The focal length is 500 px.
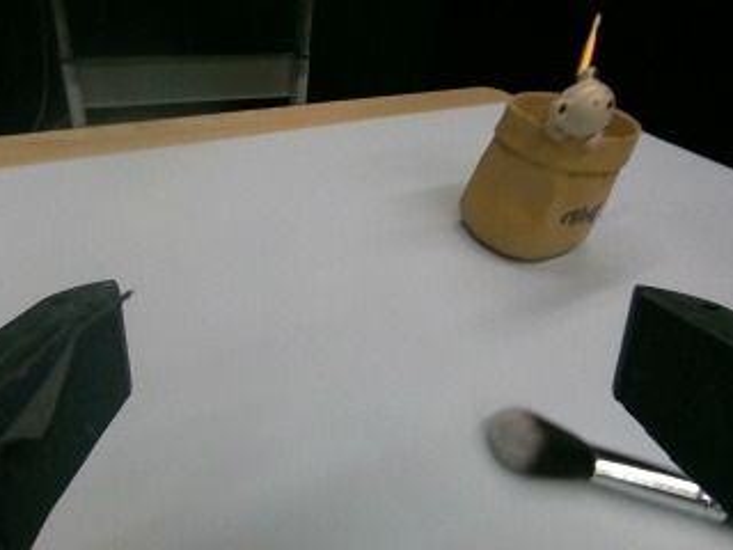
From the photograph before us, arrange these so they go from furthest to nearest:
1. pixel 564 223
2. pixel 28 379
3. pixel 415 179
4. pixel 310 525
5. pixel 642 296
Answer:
pixel 415 179 > pixel 564 223 > pixel 310 525 > pixel 642 296 > pixel 28 379

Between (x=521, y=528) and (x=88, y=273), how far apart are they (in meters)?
0.21

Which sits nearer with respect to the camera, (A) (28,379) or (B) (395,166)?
(A) (28,379)

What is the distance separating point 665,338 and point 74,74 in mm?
1631

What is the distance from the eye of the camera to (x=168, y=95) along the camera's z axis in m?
1.55

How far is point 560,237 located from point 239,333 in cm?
18.7

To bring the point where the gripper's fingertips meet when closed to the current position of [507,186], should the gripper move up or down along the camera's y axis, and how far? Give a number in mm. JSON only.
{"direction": "up", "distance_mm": 56}

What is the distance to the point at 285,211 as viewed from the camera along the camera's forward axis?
0.999 ft

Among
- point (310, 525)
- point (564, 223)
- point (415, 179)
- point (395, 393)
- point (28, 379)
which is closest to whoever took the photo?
point (28, 379)

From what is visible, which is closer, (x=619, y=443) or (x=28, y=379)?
(x=28, y=379)

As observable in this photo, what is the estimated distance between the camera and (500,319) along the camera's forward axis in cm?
25.8

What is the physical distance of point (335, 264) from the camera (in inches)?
10.64

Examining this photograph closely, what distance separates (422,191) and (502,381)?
0.17 meters

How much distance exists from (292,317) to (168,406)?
7.1 cm

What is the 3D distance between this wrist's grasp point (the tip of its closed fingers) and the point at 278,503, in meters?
0.09

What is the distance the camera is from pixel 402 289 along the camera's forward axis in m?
0.26

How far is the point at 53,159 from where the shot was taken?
0.31 metres

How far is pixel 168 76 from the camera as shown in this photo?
1.52m

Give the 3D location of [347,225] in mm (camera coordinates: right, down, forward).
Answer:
(-13, -30, 304)

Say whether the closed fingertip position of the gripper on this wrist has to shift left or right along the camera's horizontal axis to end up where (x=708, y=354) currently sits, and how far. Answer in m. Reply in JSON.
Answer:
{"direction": "right", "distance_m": 0.050}

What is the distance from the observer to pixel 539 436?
7.27 inches

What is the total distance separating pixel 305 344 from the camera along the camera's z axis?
0.719 ft

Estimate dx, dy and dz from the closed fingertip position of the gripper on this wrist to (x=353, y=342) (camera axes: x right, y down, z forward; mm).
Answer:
(-6, 24, 113)

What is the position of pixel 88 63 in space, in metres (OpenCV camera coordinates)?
(-0.812, -0.619, 1.366)

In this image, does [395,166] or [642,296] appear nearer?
[642,296]

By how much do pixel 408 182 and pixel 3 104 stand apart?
57.94 inches

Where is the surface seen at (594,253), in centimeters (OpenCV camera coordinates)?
(14.2, -1.4, 32.7)
